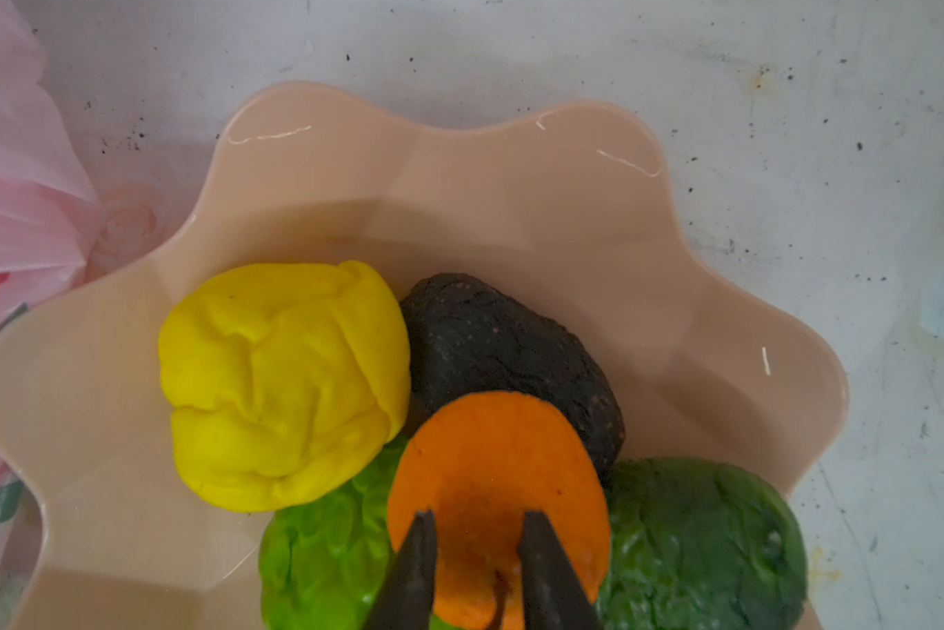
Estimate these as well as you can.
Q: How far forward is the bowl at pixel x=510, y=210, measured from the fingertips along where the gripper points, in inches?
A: About 3.6in.
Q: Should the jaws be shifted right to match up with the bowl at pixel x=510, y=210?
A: Yes.
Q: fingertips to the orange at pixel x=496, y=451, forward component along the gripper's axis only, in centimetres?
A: About 1.6cm.
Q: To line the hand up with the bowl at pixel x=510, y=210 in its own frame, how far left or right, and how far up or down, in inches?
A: 0.5in to the right, then 1.3in up.
